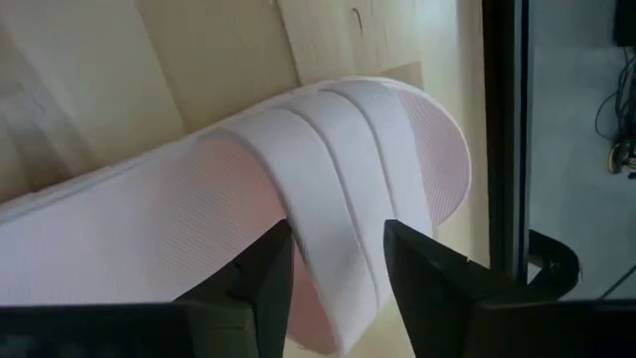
<question>What's the remaining forward stroke to the dark rail at (504, 149) (centimeters)? A rough figure will do.</question>
<answer>12</answer>
<question>Should the TCP slide left or right to align with the dark rail at (504, 149)?</question>
<answer>right</answer>
